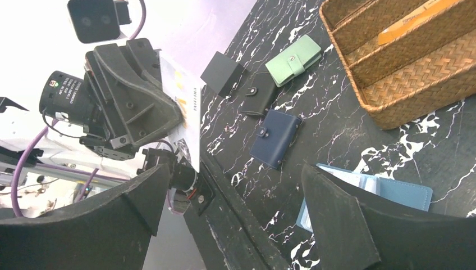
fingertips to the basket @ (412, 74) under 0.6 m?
yes

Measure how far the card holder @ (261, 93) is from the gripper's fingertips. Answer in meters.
0.410 m

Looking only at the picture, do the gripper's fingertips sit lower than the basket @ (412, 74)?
yes

